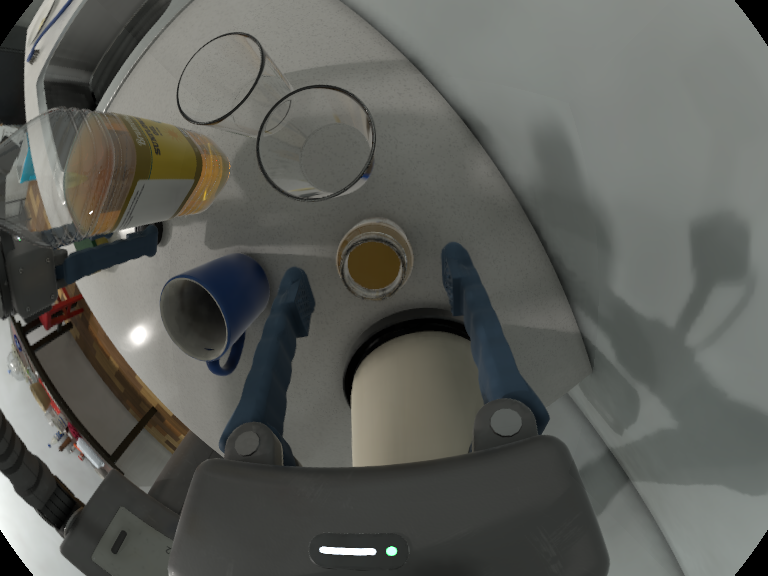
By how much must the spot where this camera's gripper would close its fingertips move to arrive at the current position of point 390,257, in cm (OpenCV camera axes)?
(1.1, -1.6, 3.2)

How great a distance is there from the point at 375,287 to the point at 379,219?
0.187ft

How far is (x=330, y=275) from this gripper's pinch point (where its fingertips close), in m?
0.109

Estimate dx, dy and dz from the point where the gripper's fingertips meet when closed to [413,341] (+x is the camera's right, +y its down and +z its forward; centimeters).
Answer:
(3.2, 5.6, 6.7)

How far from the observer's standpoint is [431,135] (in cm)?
22.8

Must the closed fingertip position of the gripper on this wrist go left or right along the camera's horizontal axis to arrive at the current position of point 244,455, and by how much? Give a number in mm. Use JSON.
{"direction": "left", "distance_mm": 36}

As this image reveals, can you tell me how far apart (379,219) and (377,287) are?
0.187 feet

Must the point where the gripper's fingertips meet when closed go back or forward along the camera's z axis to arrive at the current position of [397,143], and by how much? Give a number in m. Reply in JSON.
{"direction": "forward", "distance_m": 0.055}

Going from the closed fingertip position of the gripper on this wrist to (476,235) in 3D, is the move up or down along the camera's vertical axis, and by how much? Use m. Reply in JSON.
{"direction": "up", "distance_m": 0.045}

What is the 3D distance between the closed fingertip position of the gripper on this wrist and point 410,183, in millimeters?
118

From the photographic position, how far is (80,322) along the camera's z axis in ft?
4.486

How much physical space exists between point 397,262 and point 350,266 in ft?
0.120

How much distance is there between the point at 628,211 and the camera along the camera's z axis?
4.14 inches

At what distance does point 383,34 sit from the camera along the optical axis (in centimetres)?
19.2

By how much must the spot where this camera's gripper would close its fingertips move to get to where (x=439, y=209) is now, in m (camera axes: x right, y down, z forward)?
(0.059, -0.068, 0.075)

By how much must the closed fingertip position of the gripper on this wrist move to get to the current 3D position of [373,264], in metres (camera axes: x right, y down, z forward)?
(-0.002, -0.011, 0.034)

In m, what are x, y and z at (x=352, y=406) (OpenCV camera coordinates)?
(-0.030, 0.112, 0.240)

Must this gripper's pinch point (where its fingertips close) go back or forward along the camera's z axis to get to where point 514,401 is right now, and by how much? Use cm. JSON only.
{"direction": "back", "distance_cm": 10.8}

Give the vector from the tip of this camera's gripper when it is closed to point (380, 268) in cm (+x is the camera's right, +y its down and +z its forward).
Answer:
(0.3, -0.8, 3.5)

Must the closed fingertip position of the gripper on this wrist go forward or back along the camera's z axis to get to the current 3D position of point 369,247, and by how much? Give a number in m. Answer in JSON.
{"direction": "forward", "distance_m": 0.030}
